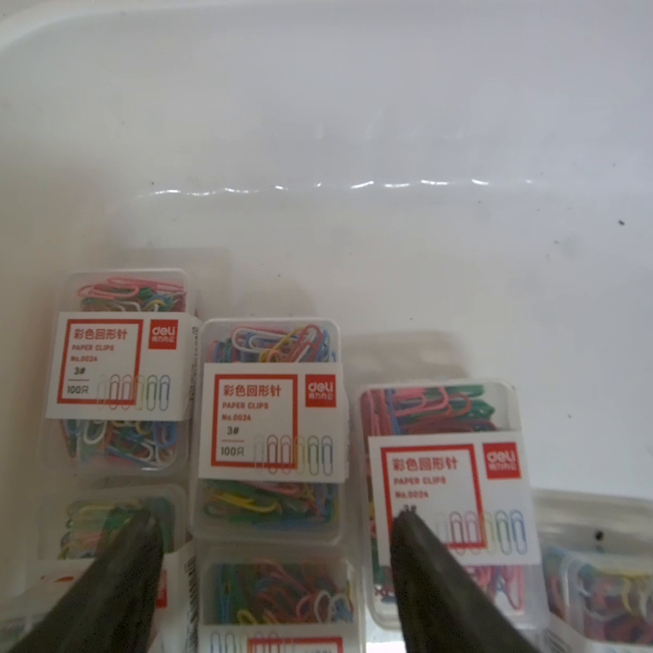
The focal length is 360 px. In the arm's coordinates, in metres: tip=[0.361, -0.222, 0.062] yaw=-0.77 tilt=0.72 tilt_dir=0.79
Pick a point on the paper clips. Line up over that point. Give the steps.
Paper clips: at (269, 430)
Going straight down, the gripper lands at: (277, 512)
Error right in the image ≈ -0.002 m
Error up in the image ≈ 0.024 m
Image right, in the arm's axes = (cos(yaw), sin(yaw)) = (cos(-0.77), sin(-0.77)) = (0.718, -0.696)
Image up, in the arm's axes = (-sin(yaw), cos(yaw)) = (0.696, 0.718)
Move = error right × image right + error up × image up = -0.002 × (0.718, -0.696) + 0.024 × (0.696, 0.718) = (0.015, 0.019) m
Goal = tip + move = (0.361, -0.222) + (0.015, 0.019) = (0.376, -0.203) m
Distance to move = √(0.015² + 0.019²) = 0.024 m
Lined up before the move (within 0.02 m)? 0.024 ≥ 0.02, so no
